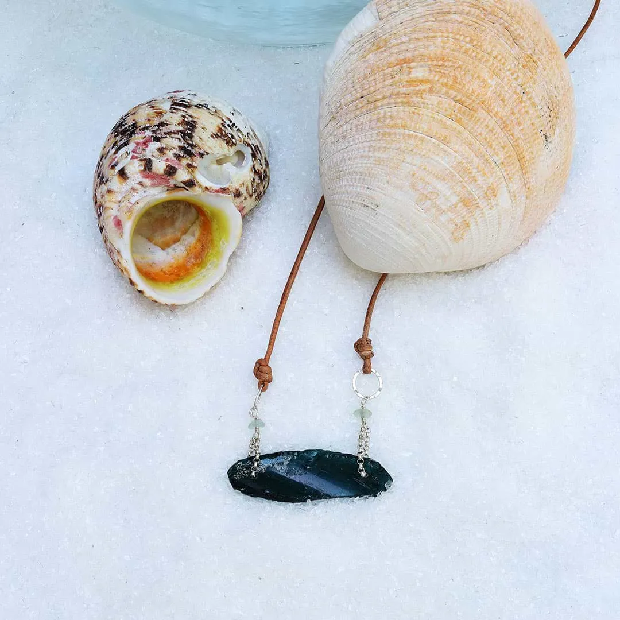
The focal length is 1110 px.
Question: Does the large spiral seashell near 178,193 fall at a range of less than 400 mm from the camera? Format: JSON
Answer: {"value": true}

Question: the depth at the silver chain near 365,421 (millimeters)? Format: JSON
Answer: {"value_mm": 282}

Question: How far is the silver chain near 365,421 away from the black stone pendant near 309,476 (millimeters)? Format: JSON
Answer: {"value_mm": 20}

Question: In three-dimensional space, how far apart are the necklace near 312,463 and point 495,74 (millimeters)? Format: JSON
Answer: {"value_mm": 105}

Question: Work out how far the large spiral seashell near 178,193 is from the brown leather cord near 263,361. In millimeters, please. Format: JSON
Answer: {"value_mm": 48}

